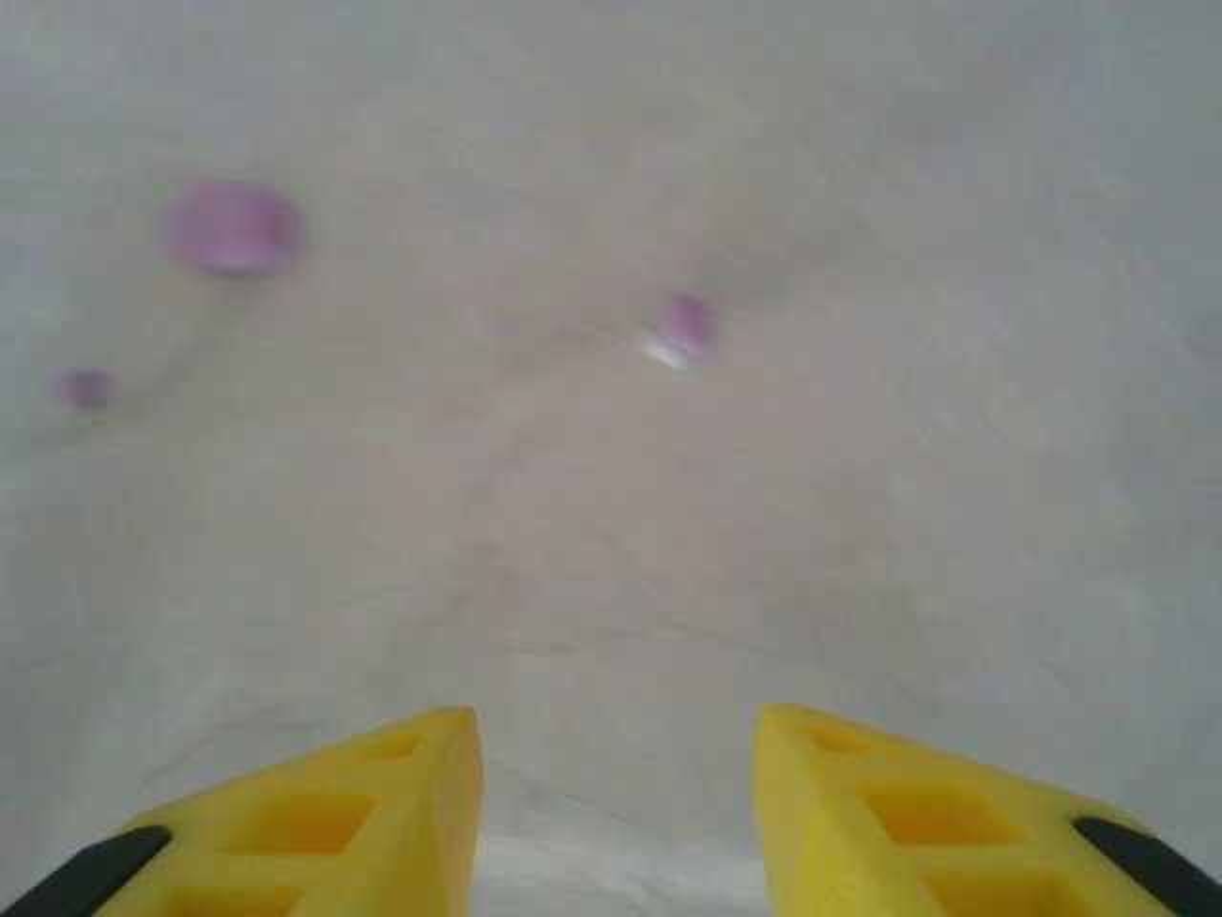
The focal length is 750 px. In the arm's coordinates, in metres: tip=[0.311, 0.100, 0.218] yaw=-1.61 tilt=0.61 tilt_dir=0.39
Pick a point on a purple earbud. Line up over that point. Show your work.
Purple earbud: at (682, 325)
Going straight down, the gripper lands at: (761, 597)
Error right in the picture ≈ -0.028 m
Error up in the picture ≈ 0.109 m
Picture right, in the arm's axes = (cos(yaw), sin(yaw)) = (cos(-1.61), sin(-1.61)) = (-0.039, -0.999)
Picture up, in the arm's axes = (-sin(yaw), cos(yaw)) = (0.999, -0.039)
Move = error right × picture right + error up × picture up = -0.028 × (-0.039, -0.999) + 0.109 × (0.999, -0.039) = (0.110, 0.024) m
Target = tip + move = (0.311, 0.100) + (0.110, 0.024) = (0.421, 0.124) m
Length of the move = √(0.110² + 0.024²) = 0.113 m
Already lined up (within 0.02 m)? 0.113 ≥ 0.02, so no
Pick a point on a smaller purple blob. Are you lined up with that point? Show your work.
Smaller purple blob: at (84, 388)
Going straight down, the gripper lands at: (761, 597)
Error right in the picture ≈ -0.354 m
Error up in the picture ≈ 0.105 m
Picture right, in the arm's axes = (cos(yaw), sin(yaw)) = (cos(-1.61), sin(-1.61)) = (-0.039, -0.999)
Picture up, in the arm's axes = (-sin(yaw), cos(yaw)) = (0.999, -0.039)
Move = error right × picture right + error up × picture up = -0.354 × (-0.039, -0.999) + 0.105 × (0.999, -0.039) = (0.119, 0.350) m
Target = tip + move = (0.311, 0.100) + (0.119, 0.350) = (0.430, 0.450) m
Length of the move = √(0.119² + 0.350²) = 0.370 m
Lined up (within 0.02 m)? 0.370 ≥ 0.02, so no
